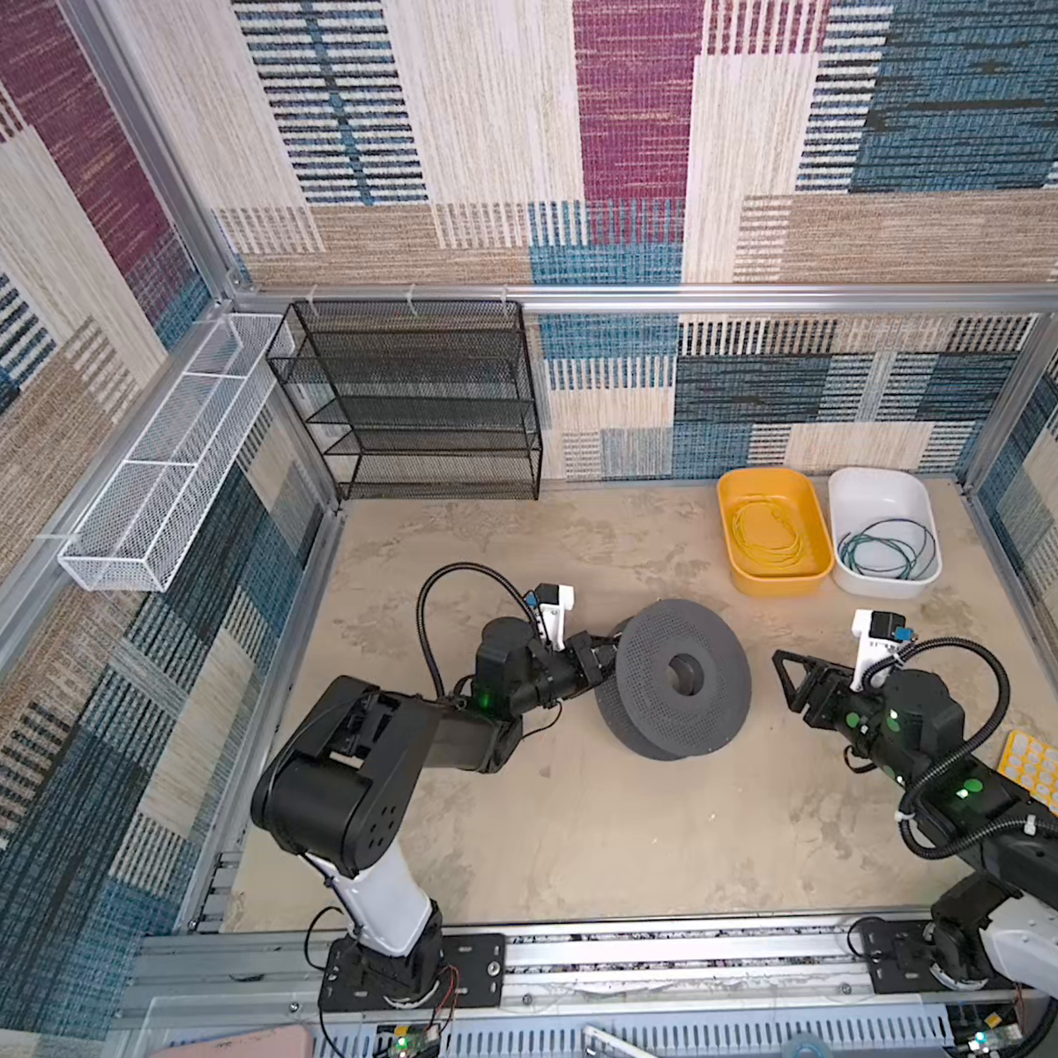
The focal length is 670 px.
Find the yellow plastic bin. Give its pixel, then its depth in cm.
(774, 533), 115.0 cm
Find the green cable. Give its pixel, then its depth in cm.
(888, 548), 113.1 cm
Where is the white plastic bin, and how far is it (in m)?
(885, 524), 1.141 m
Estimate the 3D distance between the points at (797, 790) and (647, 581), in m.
0.390
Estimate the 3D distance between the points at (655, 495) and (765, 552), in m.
0.234
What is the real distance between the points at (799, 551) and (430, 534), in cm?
63.4
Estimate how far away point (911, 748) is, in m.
0.633
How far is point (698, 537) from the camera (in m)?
1.156
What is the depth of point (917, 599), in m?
1.064
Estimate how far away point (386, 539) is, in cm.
115.9
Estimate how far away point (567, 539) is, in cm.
116.3
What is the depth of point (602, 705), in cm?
85.0
